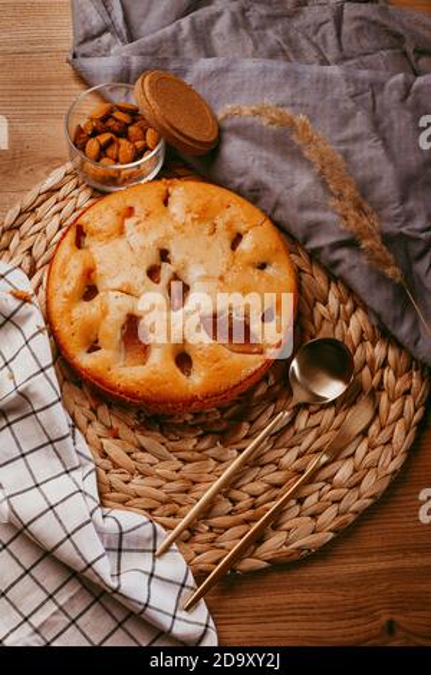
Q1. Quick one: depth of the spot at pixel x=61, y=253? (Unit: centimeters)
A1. 112.5 cm

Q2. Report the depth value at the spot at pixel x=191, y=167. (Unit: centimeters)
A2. 119.7 cm

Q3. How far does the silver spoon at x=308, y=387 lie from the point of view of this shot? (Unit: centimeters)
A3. 112.1 cm

